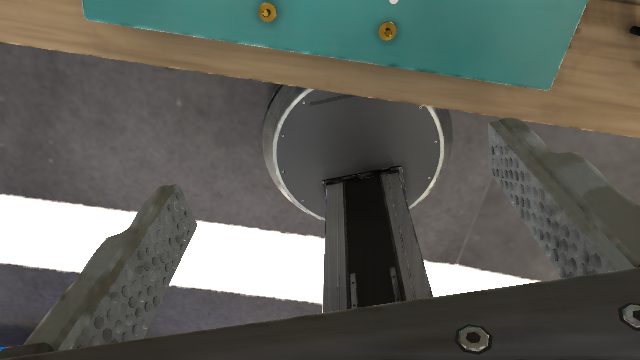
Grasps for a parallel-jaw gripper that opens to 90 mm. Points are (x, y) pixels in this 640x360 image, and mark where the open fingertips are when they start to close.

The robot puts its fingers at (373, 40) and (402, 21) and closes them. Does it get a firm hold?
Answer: Yes

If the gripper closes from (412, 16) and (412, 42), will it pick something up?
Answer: No

